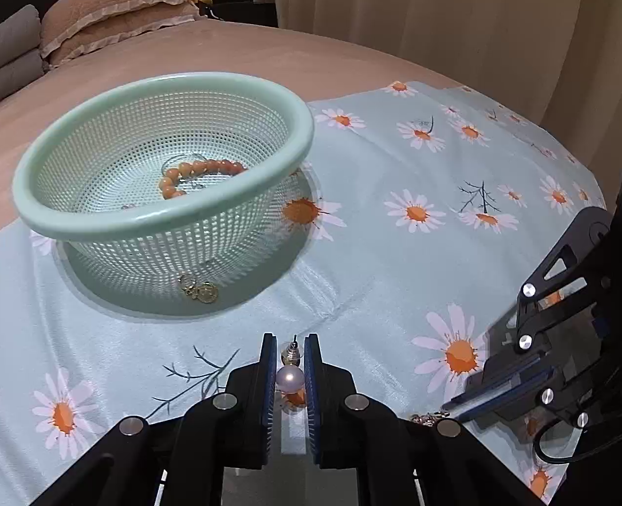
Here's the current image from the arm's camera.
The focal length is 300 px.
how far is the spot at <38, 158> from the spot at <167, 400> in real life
~184 millimeters
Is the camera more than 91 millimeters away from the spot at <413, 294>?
yes
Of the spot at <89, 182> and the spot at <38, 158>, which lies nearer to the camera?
the spot at <38, 158>
